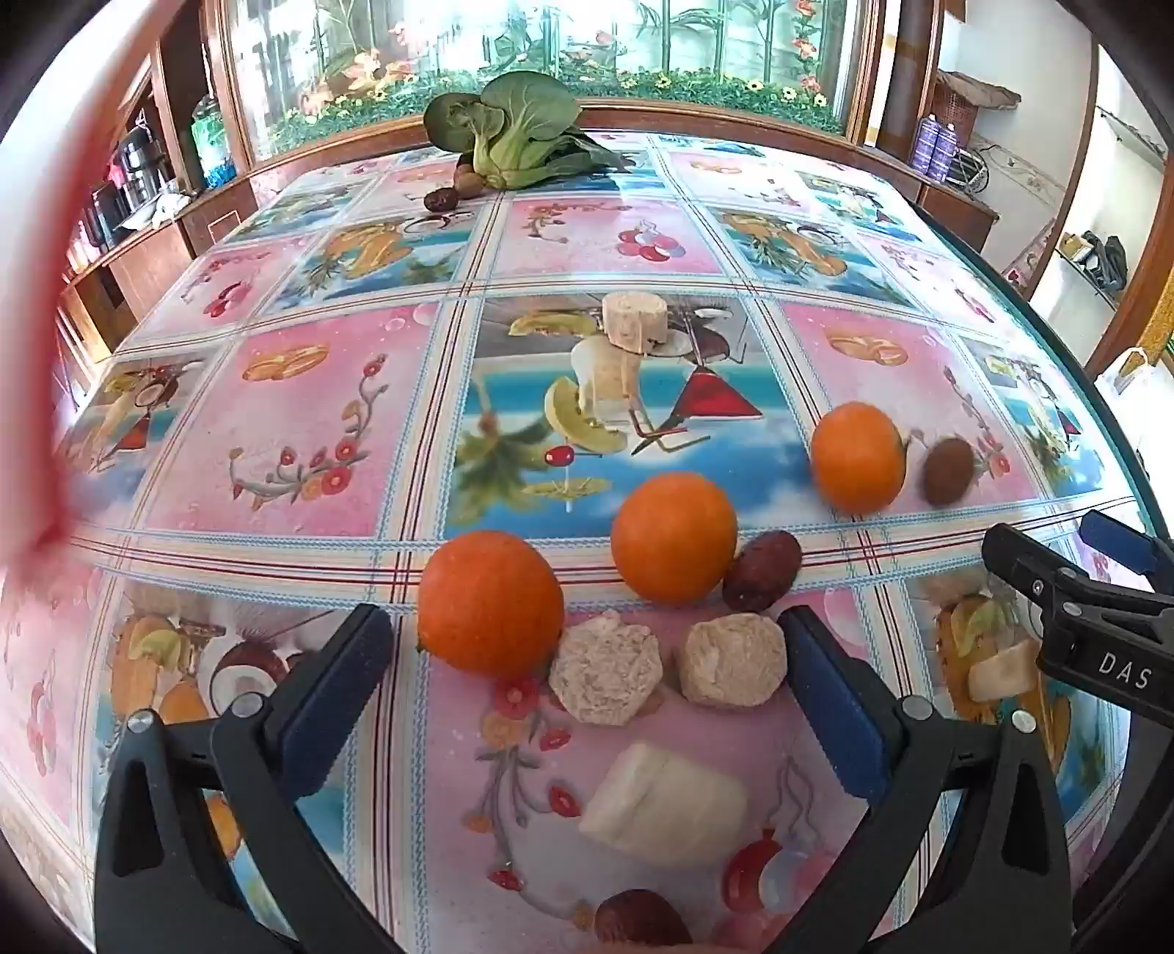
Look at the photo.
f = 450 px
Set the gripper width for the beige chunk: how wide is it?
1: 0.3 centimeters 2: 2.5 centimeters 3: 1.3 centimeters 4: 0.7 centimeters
2

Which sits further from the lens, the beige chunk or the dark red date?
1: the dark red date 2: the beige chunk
2

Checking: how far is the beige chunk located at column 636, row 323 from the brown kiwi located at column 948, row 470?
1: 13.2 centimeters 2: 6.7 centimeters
1

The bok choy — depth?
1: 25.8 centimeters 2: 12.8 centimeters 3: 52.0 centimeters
1

